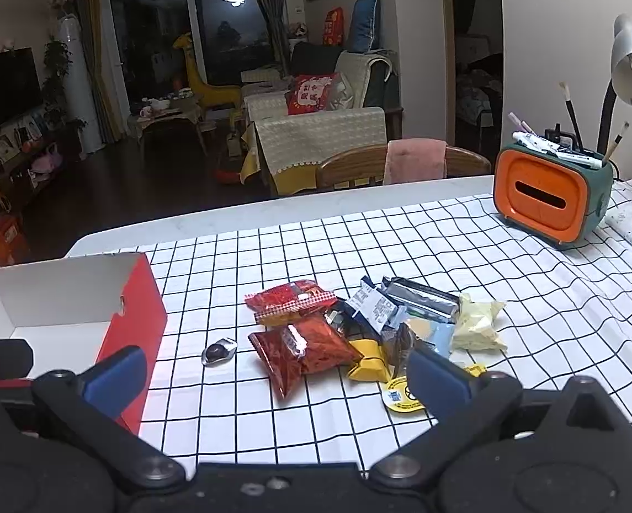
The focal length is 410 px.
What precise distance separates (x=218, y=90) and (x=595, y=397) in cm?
497.0

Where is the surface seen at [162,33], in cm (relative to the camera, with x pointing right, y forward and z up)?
(-179.0, 417.4, 270.2)

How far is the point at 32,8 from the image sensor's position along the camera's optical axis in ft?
10.035

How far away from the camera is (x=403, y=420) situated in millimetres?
372

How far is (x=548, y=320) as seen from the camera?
18.39 inches

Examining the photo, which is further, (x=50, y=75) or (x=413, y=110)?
(x=50, y=75)

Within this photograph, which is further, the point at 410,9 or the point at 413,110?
the point at 413,110

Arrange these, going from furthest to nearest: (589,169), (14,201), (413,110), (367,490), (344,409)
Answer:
(14,201), (413,110), (589,169), (344,409), (367,490)

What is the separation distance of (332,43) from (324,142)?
141.9 cm

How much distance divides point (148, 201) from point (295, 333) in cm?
266.7

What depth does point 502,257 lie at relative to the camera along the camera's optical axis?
594 millimetres

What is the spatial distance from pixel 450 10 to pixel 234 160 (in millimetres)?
1835

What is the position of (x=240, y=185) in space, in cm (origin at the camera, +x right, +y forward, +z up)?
(-51.6, 278.6, 49.6)

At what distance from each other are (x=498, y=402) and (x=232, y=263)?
0.586 m

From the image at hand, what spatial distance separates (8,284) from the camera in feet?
1.569

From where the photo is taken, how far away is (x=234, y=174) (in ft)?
9.045

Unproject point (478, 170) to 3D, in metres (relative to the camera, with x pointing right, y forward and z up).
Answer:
(0.406, 0.953, 0.212)

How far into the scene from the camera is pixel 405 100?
7.233 ft

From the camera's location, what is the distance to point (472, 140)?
333.5 centimetres

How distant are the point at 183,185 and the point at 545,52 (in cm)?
258.2

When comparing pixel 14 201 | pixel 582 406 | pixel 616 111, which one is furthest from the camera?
pixel 14 201

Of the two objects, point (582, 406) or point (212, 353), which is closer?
point (582, 406)

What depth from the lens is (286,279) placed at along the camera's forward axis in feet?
1.948
